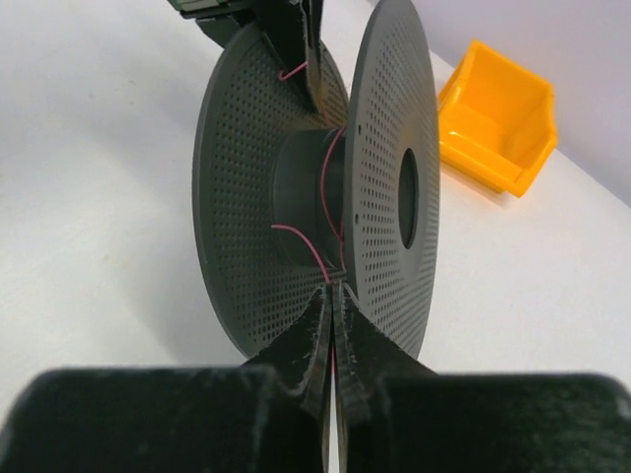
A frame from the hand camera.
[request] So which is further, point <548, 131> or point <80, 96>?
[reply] Point <548, 131>, it's more distant.
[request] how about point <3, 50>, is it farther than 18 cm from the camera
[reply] yes
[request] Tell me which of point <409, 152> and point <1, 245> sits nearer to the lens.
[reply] Point <409, 152> is closer to the camera.
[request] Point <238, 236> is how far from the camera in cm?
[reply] Roughly 19.1 cm.
